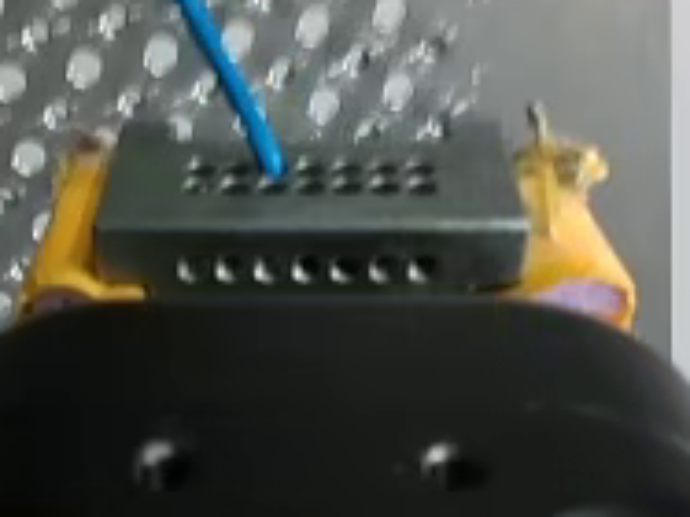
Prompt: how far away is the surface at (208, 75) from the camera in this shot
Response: Roughly 29 cm.

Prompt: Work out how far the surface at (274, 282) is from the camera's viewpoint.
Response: Maybe 12 cm.

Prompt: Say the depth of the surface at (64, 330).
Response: 9 cm, roughly.

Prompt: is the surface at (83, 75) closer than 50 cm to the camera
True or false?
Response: True.

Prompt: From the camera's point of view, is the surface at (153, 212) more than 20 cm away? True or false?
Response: False.

